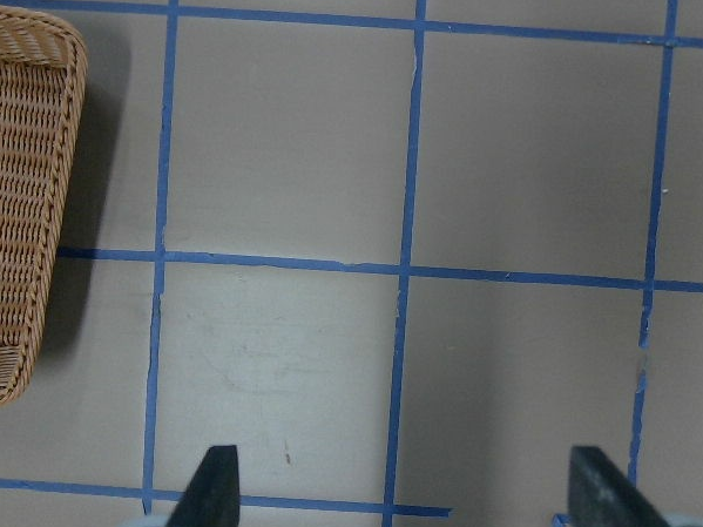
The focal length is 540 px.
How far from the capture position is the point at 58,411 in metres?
0.547

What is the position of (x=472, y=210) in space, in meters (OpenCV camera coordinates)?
(0.119, -0.052, 0.533)

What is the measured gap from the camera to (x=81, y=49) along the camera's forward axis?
19.25 inches

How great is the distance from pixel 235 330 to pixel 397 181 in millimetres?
218

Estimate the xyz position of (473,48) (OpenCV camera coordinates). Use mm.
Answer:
(119, -210, 528)

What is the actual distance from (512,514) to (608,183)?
1.125 feet

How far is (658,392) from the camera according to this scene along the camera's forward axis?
535 millimetres

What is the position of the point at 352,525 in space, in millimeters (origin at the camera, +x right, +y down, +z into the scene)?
(1, 263, 545)

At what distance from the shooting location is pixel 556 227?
532 millimetres

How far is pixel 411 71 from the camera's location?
20.85 inches

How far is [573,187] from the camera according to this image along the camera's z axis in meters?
0.530

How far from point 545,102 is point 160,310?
43.1 cm

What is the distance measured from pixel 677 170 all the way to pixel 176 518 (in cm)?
56.6

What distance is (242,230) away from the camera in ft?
1.765

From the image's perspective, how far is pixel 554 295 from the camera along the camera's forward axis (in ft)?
1.753

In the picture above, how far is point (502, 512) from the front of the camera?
0.542 metres

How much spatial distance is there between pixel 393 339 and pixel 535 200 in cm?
19.6

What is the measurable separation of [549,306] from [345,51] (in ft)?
1.057
